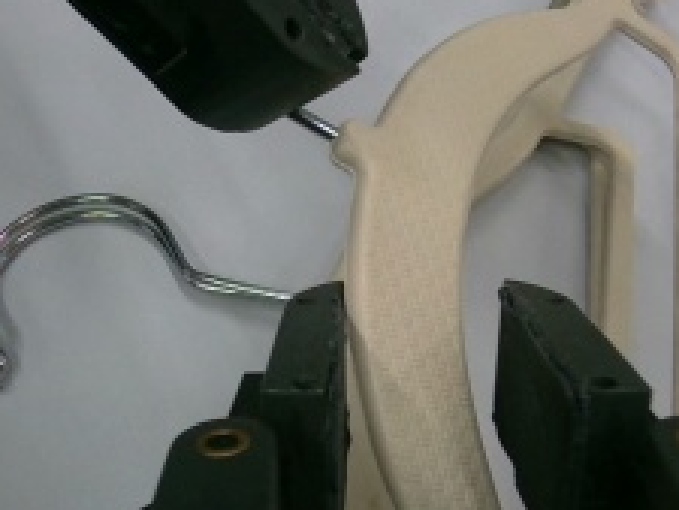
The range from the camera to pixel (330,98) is 200 mm.
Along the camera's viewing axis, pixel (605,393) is 68 mm out.
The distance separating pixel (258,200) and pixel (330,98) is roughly 44 mm.
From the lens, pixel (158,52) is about 85 mm away.
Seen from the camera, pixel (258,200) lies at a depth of 178 mm.
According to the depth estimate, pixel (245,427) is 68 mm from the camera.
